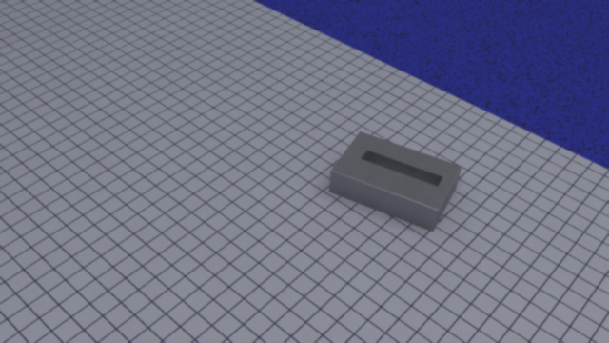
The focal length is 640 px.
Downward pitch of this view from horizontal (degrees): 43
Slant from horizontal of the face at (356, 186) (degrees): 89
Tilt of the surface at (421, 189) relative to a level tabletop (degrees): 0
